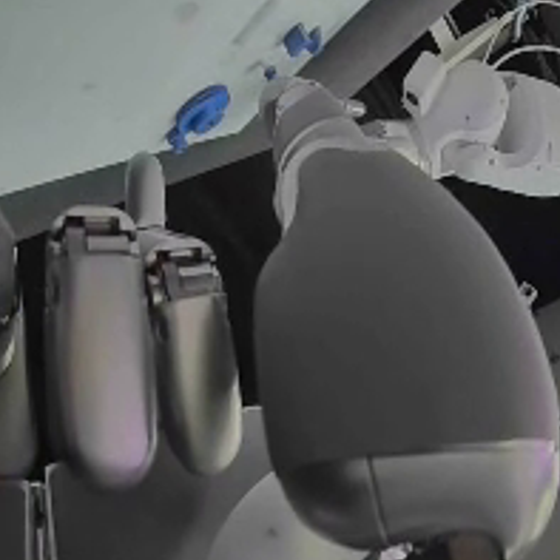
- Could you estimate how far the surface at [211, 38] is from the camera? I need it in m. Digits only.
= 0.257
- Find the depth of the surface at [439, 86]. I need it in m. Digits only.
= 0.375
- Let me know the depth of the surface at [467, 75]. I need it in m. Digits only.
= 0.366
